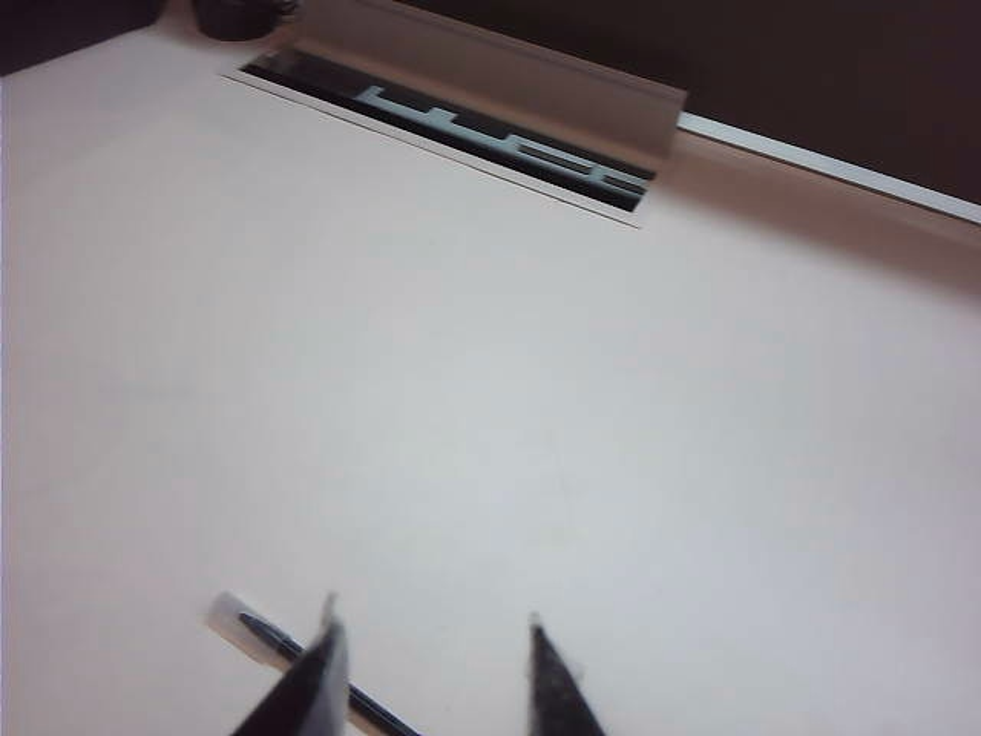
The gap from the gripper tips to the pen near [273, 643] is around 0.233 m.
